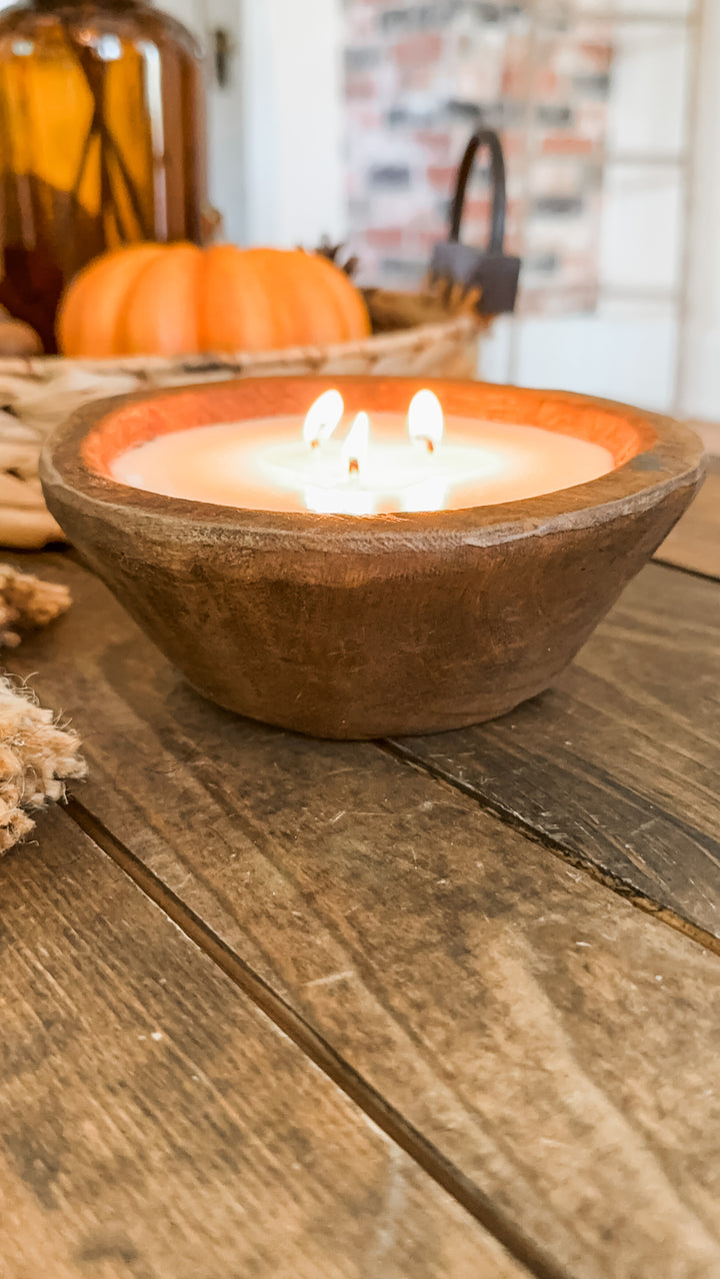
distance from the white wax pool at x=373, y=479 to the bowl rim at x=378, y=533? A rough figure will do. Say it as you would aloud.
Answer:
Seventy-nine millimetres
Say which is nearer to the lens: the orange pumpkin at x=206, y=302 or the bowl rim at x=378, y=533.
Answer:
The bowl rim
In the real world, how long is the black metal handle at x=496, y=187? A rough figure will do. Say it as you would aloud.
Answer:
Fifty-nine millimetres
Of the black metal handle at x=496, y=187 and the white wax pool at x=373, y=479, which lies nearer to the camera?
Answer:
The white wax pool
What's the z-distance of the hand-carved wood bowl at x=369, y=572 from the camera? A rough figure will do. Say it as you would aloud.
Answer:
Three hundred seventy-one millimetres
